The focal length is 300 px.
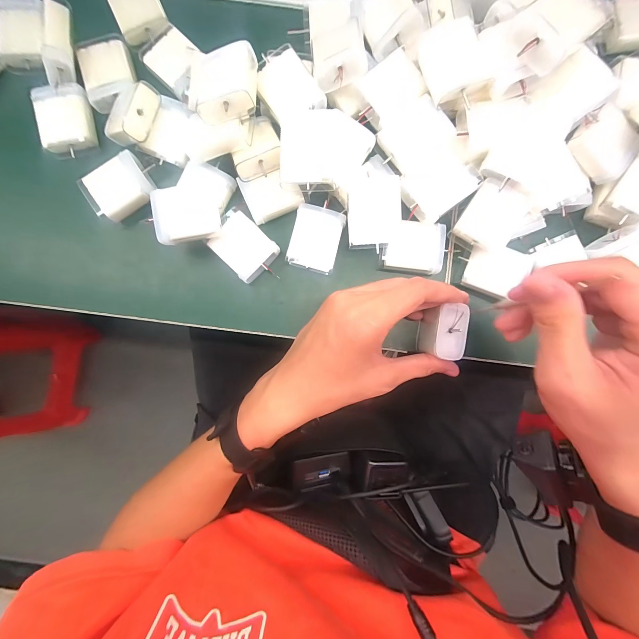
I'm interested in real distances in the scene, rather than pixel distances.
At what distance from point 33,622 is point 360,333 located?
0.322 meters

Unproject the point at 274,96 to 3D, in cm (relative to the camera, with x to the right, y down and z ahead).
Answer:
(-3.5, -17.4, 23.4)

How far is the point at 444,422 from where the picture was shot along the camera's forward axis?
0.424 m

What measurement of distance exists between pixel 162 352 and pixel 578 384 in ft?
4.045

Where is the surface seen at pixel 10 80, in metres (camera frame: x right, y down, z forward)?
(-0.281, -0.217, 0.273)

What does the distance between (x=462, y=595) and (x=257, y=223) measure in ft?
1.246

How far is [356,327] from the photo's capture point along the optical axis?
190 millimetres

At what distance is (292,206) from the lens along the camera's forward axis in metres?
0.262

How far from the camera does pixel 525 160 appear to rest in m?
0.236

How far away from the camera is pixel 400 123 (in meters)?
0.237

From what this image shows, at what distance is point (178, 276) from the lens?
0.887ft

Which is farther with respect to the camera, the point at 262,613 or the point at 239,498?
the point at 239,498

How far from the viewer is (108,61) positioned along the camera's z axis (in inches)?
9.99

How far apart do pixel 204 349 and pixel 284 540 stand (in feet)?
0.816

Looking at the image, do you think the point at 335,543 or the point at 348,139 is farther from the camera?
the point at 335,543

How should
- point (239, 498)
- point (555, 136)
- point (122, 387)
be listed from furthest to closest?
1. point (122, 387)
2. point (239, 498)
3. point (555, 136)

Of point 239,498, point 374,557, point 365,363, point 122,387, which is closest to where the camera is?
point 365,363

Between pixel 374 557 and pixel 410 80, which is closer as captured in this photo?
pixel 410 80

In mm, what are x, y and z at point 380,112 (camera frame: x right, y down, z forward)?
(48, -163, 237)

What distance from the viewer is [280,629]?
211mm

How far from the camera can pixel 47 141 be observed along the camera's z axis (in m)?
0.253

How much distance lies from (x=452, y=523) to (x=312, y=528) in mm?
202

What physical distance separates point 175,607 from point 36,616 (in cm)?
10.9
